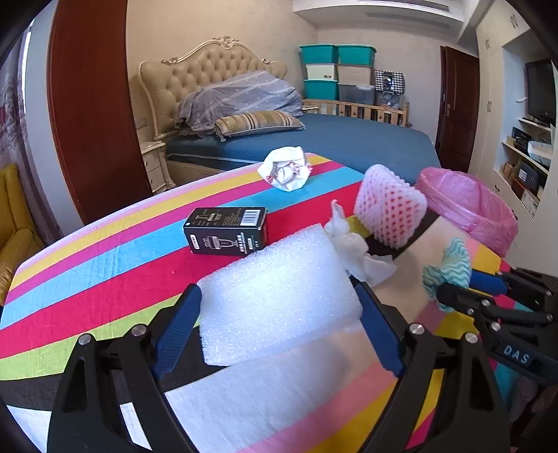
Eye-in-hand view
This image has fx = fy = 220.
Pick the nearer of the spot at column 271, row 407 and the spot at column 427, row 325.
the spot at column 271, row 407

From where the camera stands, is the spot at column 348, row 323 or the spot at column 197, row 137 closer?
the spot at column 348, row 323

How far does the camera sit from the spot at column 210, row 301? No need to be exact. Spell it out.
eleven centimetres

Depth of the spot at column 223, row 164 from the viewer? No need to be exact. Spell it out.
one hundred twenty-six centimetres

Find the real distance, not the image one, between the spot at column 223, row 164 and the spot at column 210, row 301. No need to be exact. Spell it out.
one hundred twenty-six centimetres

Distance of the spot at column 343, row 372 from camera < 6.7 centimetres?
no

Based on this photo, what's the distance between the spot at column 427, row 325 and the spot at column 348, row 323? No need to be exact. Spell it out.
eleven centimetres

